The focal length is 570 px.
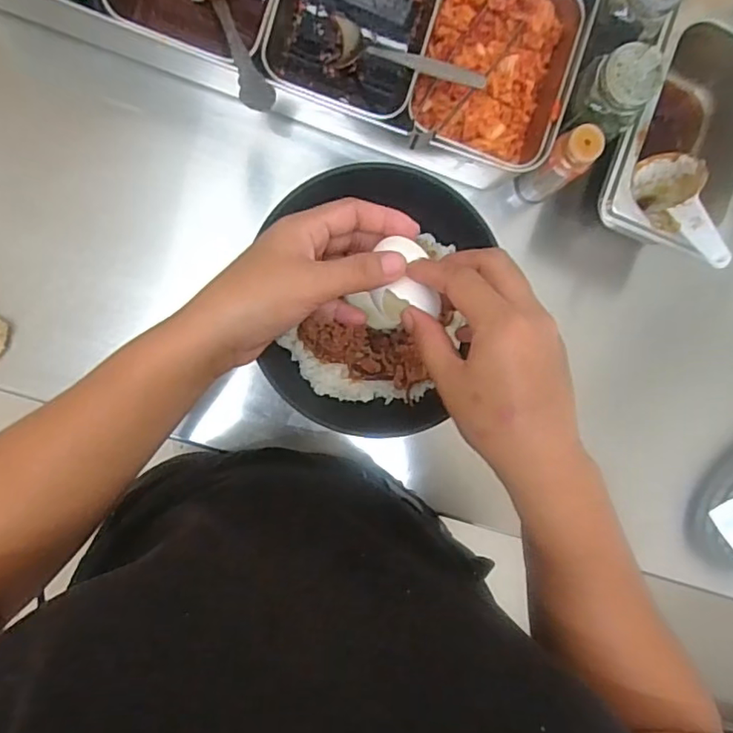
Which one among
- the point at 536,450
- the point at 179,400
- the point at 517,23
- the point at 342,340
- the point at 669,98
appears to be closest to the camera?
the point at 536,450

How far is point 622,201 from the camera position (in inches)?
17.28

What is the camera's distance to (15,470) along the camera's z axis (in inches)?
10.58

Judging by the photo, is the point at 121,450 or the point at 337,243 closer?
the point at 121,450

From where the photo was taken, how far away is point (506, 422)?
0.272m

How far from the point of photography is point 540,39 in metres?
0.459

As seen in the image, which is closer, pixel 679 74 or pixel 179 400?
pixel 179 400

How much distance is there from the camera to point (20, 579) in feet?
0.857

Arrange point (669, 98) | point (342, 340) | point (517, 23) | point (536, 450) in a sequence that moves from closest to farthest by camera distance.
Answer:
point (536, 450), point (342, 340), point (517, 23), point (669, 98)

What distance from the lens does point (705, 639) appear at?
1.558 m

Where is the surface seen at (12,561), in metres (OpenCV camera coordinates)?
(-0.172, 0.095, 0.260)

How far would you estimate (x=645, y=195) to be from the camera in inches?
19.95

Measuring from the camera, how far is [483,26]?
46.3cm

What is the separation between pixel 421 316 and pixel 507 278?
48 millimetres

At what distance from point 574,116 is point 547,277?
0.596 feet

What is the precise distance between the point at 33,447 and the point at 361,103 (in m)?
0.353

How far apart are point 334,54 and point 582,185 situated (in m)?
0.238

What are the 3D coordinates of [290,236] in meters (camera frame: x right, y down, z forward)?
(-0.041, -0.066, 0.308)

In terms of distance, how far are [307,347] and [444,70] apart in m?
0.207

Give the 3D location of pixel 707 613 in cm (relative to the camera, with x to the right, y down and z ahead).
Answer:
(95.5, 70.1, 155.9)

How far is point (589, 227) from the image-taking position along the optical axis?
546 millimetres

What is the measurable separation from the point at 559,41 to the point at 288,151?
0.228 metres

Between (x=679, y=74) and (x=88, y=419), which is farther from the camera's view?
(x=679, y=74)
